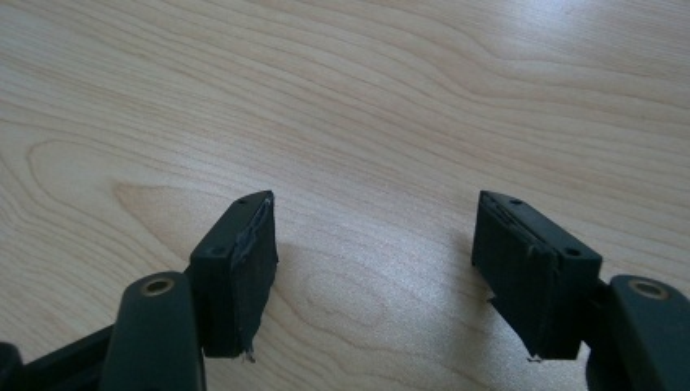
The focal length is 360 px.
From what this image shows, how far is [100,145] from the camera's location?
0.441 ft

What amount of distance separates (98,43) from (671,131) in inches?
9.55

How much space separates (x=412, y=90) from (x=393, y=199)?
0.167 ft

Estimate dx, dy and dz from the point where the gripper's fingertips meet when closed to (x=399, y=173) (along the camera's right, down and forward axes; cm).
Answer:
(1.1, -1.4, 1.3)

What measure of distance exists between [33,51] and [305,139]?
13.9 centimetres

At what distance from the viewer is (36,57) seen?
6.28 inches

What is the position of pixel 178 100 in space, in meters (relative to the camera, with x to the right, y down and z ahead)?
(-0.068, -0.039, 0.144)

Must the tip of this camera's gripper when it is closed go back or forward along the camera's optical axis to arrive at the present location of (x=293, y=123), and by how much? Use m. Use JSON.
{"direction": "forward", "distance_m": 0.025}

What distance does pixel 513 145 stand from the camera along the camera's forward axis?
129 millimetres

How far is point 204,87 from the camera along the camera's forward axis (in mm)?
147

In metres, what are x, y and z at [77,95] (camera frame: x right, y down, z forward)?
(-0.112, -0.042, 0.147)

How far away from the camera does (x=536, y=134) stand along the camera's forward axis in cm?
13.2

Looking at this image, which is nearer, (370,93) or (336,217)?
(336,217)

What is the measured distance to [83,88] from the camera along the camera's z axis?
0.489 feet

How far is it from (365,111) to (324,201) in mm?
42

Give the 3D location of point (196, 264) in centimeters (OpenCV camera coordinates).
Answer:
(-2.7, 1.3, 6.4)

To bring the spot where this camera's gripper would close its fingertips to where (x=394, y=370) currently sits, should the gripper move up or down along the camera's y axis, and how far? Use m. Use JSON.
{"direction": "down", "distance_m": 0.041}

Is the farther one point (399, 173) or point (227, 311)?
point (399, 173)

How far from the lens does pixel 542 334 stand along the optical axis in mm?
69

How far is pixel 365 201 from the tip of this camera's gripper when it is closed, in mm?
9

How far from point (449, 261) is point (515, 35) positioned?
0.372 feet

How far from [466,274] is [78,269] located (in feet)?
0.40

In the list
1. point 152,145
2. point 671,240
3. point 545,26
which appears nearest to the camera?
point 671,240

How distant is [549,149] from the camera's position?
0.421ft

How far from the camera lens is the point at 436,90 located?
5.63 inches

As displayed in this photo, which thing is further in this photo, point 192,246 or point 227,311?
point 192,246

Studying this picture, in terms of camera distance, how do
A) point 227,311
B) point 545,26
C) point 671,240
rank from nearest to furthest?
point 227,311
point 671,240
point 545,26
